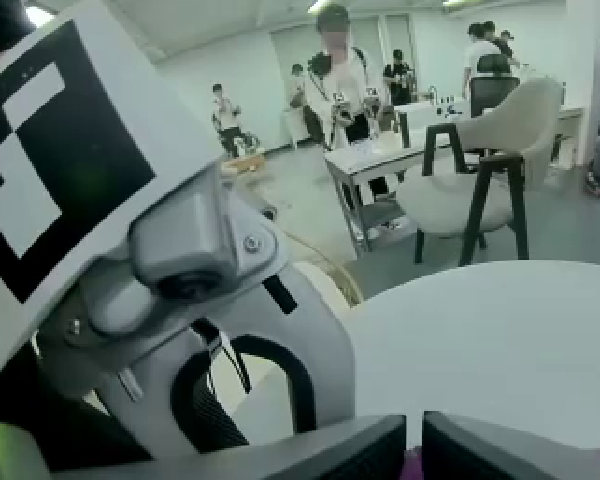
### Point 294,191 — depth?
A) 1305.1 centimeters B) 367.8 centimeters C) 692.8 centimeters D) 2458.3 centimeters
B)

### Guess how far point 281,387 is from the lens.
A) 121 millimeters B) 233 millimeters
B)

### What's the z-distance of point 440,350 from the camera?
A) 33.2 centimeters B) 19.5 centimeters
B)

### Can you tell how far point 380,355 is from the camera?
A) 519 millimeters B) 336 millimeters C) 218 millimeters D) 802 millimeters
C)

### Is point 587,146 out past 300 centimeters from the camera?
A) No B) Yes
A)

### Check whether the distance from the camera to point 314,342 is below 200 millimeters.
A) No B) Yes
B)

